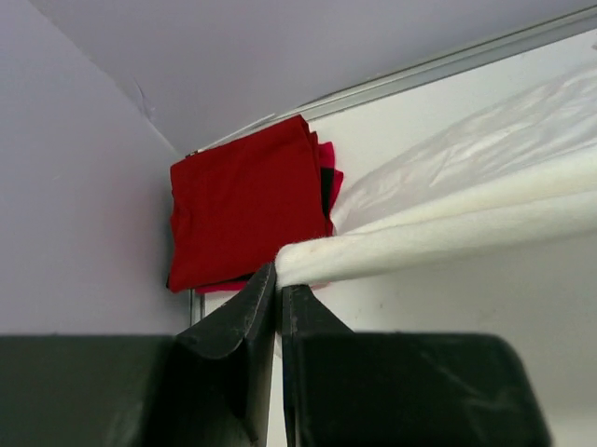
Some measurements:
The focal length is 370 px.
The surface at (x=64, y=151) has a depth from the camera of forty-six centimetres.
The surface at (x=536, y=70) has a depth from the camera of fifty-nine centimetres.
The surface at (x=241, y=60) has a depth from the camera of sixty-one centimetres.
